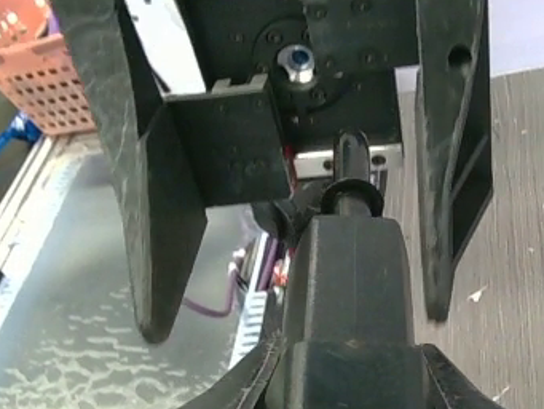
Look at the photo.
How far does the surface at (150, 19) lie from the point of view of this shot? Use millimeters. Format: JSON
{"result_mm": 525}
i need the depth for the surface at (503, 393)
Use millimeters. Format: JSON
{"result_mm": 475}
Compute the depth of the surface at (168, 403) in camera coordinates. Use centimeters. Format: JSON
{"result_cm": 60.9}
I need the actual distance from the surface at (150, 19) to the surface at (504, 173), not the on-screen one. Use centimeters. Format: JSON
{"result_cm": 37.0}
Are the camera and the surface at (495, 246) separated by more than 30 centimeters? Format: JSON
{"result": true}
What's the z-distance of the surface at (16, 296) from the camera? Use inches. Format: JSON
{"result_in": 32.6}
